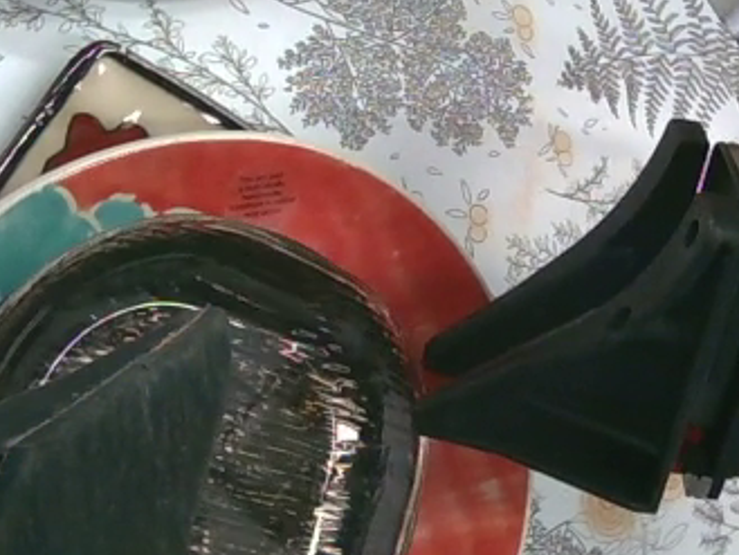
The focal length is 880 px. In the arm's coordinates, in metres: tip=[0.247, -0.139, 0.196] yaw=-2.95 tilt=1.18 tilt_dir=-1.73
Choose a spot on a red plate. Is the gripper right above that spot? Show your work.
Red plate: at (290, 187)
Spot straight below the gripper: (140, 355)
Error right in the image ≈ 0.034 m
Error up in the image ≈ 0.055 m
Image right, in the arm's axes = (cos(yaw), sin(yaw)) = (cos(-2.95), sin(-2.95)) = (-0.982, -0.190)
Image up, in the arm's axes = (-sin(yaw), cos(yaw)) = (0.190, -0.982)
Move = error right * image right + error up * image up = 0.034 * (-0.982, -0.190) + 0.055 * (0.190, -0.982) = (-0.023, -0.060) m
New position = tip + move = (0.247, -0.139) + (-0.023, -0.060) = (0.224, -0.199) m
Distance to move = sqrt((-0.023)^2 + (-0.060)^2) = 0.064 m
Lined up (within 0.02 m)? 0.064 >= 0.02, so no
